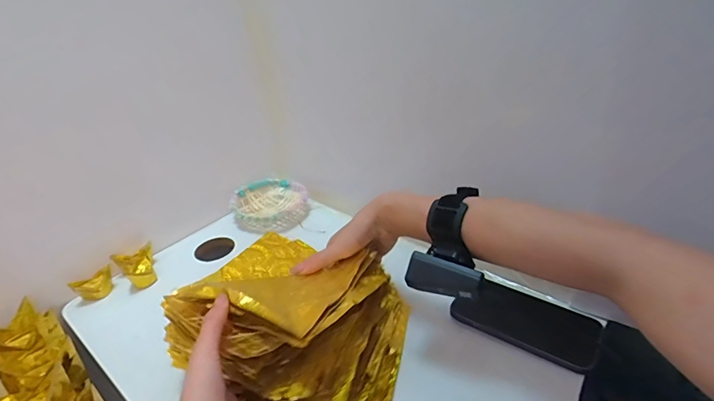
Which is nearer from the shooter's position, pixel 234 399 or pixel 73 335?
pixel 234 399

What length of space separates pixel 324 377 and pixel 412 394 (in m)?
0.104

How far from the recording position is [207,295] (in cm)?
35.2

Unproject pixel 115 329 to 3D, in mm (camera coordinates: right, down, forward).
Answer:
(-304, 163, 522)

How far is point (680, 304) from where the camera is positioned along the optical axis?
0.242 meters

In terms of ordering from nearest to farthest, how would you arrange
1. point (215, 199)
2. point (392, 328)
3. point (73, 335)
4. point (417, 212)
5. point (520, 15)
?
point (520, 15)
point (417, 212)
point (392, 328)
point (73, 335)
point (215, 199)

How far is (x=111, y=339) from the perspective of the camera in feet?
1.674

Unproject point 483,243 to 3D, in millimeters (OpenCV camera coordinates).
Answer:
(108, 36, 354)

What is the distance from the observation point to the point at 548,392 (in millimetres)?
395

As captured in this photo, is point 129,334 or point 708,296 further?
point 129,334

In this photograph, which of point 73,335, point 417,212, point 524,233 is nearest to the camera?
point 524,233

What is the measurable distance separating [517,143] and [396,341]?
238 millimetres

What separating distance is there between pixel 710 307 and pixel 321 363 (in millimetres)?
268

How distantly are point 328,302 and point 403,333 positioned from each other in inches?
5.37

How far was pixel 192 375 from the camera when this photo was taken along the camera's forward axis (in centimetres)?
28.8

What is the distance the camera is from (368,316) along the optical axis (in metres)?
0.417

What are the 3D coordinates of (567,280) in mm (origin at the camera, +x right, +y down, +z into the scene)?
(159, 61, 314)

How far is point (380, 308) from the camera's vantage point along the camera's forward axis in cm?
44.3

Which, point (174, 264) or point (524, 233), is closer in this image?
point (524, 233)

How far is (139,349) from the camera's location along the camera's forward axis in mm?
506

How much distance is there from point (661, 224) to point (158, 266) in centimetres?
61.0

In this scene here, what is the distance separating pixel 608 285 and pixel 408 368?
0.703 feet

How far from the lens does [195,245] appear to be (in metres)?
0.639
